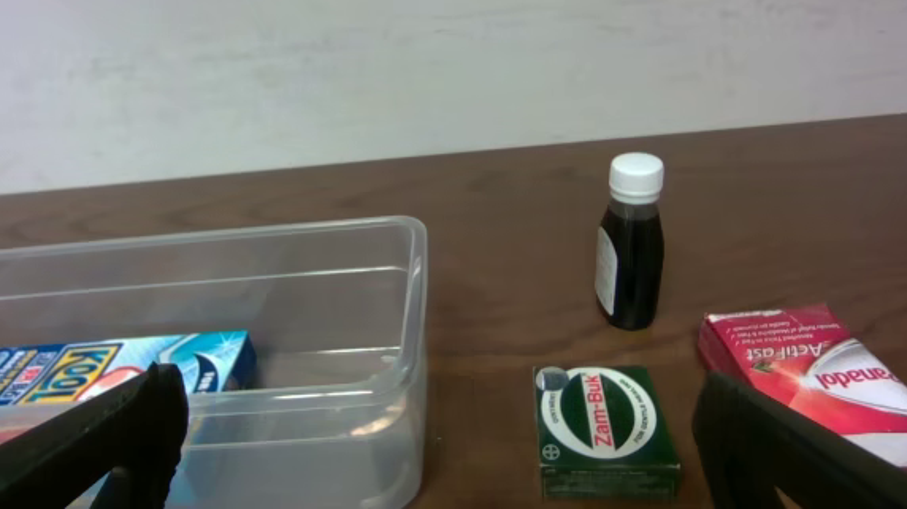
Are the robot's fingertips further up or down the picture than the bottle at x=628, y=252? The robot's fingertips are further down in the picture.
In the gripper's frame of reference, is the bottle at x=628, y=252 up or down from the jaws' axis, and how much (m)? The gripper's vertical error to the bottle at x=628, y=252, expressed in its own frame, is 0.075 meters down.
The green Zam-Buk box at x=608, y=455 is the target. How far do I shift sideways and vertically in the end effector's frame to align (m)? Shift 0.078 meters right and 0.126 meters down.
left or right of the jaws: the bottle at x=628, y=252 Right, as far as I can tell.
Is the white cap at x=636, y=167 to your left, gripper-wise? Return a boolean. False
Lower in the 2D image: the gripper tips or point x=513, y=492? Point x=513, y=492 is lower in the 2D image.
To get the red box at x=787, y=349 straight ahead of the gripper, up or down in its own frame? For pointing at the red box at x=787, y=349, the required vertical shift in the gripper frame is down.
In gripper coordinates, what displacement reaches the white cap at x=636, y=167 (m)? You'd move 0.110 meters right, 0.021 meters down and 0.204 meters forward.
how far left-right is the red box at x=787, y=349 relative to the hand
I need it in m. 0.181 meters right.
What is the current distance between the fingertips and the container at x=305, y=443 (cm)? I estimate 13.3 centimeters.
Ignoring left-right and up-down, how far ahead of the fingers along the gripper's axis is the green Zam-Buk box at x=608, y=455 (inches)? Around 3.9 inches forward.
